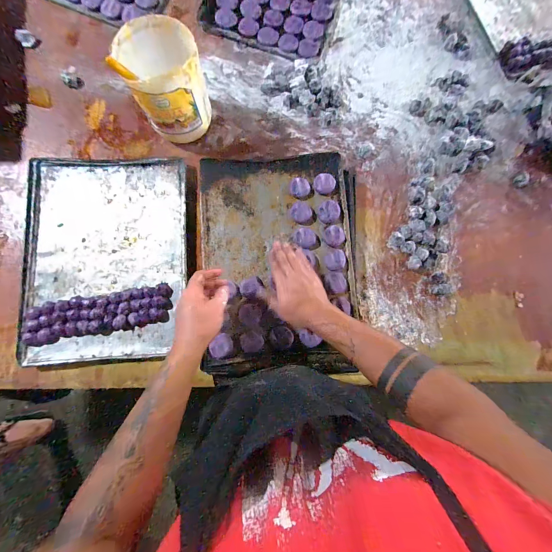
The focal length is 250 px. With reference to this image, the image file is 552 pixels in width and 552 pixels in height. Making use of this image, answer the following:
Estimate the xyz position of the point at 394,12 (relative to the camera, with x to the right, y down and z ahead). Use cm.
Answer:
(32.8, -72.7, 70.2)

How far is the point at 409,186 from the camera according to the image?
629 mm

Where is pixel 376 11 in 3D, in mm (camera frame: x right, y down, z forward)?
(276, -725, 697)

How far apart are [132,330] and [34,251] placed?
27.3 centimetres

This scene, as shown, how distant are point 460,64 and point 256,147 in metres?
0.60

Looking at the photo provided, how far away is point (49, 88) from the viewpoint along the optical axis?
614 mm

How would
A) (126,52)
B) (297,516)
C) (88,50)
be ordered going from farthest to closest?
(88,50) → (126,52) → (297,516)

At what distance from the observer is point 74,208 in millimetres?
566

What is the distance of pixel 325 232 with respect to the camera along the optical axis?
1.856 ft

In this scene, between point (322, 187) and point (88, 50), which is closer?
point (322, 187)

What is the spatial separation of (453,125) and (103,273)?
92.4cm

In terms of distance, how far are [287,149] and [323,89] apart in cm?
17.5

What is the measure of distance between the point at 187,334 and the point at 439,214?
2.078 ft

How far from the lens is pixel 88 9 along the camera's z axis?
0.64 meters

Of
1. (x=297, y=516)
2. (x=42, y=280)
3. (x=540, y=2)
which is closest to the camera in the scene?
(x=297, y=516)

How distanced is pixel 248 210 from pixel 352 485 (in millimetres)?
504

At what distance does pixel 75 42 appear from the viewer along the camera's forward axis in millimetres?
629

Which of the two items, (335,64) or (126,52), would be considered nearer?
(126,52)

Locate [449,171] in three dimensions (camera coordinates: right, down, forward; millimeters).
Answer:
(441, -266, 645)

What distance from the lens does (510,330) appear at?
0.71 metres

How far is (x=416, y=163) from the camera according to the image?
2.106ft

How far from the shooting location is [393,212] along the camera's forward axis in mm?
634
